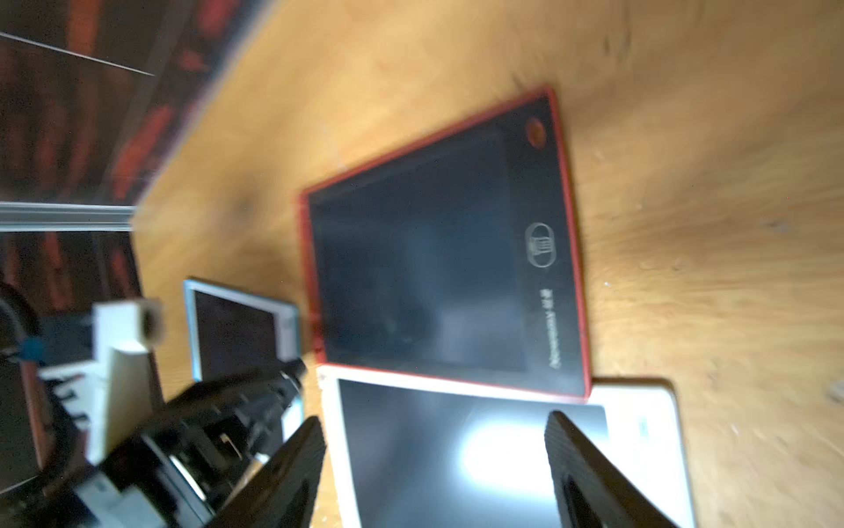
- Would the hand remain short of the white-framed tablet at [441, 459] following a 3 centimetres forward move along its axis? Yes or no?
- yes
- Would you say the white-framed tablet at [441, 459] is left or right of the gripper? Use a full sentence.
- The side of the gripper that the white-framed tablet at [441, 459] is on is the right.
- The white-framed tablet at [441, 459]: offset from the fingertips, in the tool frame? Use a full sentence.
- The TCP reaches the white-framed tablet at [441, 459] after a tool-frame translation of 1.2 centimetres to the right, 11.0 centimetres down and 6.0 centimetres forward.
